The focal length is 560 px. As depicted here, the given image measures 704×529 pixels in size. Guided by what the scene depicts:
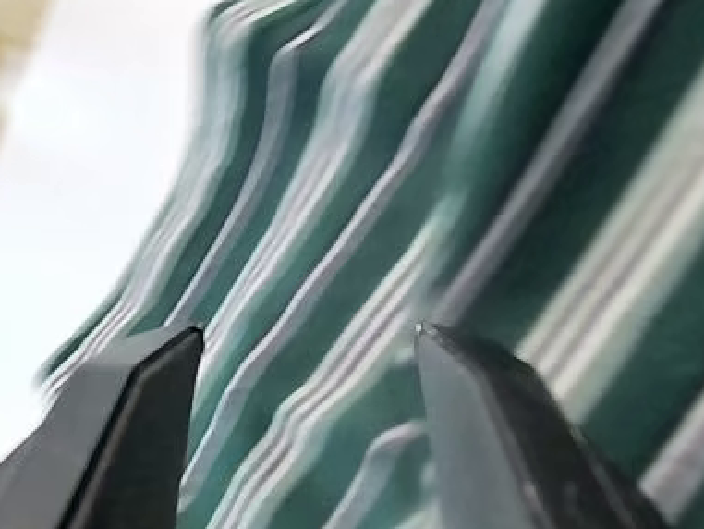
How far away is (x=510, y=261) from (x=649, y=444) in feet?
0.13

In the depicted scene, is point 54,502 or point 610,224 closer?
point 54,502

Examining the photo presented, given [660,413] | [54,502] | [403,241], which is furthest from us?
[403,241]

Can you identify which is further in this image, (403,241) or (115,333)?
(115,333)

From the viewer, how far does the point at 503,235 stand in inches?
4.58

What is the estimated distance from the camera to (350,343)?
0.440 feet

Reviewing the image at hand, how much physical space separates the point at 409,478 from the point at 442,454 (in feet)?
0.11

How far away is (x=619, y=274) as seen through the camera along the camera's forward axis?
10.3 cm

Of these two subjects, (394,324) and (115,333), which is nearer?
(394,324)

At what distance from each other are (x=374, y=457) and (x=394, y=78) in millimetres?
92

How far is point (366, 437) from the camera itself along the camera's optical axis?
0.13 meters

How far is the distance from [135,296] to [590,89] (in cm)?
15.2

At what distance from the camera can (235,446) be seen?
0.15 meters

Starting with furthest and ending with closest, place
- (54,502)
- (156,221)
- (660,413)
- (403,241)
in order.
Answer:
(156,221) > (403,241) > (660,413) > (54,502)

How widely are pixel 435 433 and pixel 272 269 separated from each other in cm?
7.7

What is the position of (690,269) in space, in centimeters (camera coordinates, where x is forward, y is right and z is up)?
(9.7, 5.4, -0.1)

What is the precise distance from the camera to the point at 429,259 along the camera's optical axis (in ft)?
0.41

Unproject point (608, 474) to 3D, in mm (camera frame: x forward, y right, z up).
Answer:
(63, 27, -23)

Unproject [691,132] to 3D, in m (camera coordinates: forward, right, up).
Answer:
(0.102, 0.056, 0.022)

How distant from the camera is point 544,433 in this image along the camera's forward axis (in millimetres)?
67

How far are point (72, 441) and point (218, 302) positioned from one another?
10.7cm

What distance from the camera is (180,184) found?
190mm

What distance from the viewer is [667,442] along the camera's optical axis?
0.307ft
